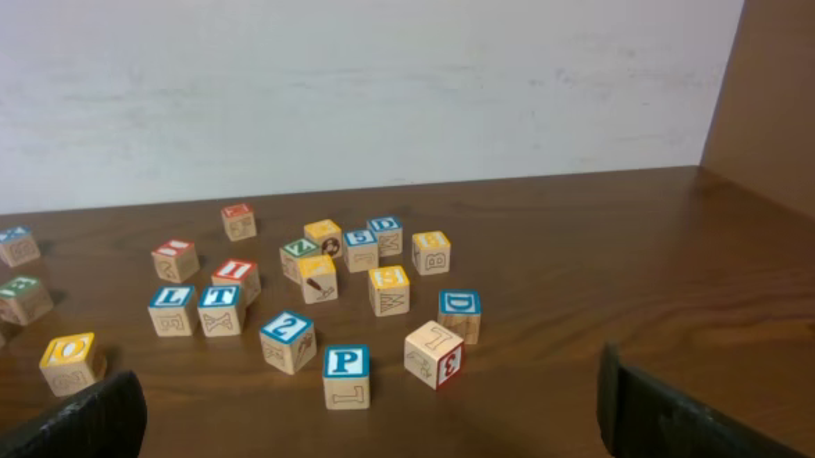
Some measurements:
If the red-faced cube @ (238,272) were nudged away from the picture's centre line, which way would it travel, right or left?
Left.
A speaker who always confuses left and right asks for 'the right one' of the yellow-faced cube @ (74,365) and the red-faced cube @ (238,272) in this picture. Which do they actually want, the yellow-faced cube @ (74,365) or the red-faced cube @ (238,272)?
The yellow-faced cube.
Cropping away the lower part of the picture bit by bit, which of the red-faced cube @ (238,272) or the yellow-faced cube @ (74,365) is the last to remain?
The red-faced cube.
Someone who gets it right says the yellow-faced cube @ (74,365) is on which side of the gripper in the camera view, left or right?
Left.
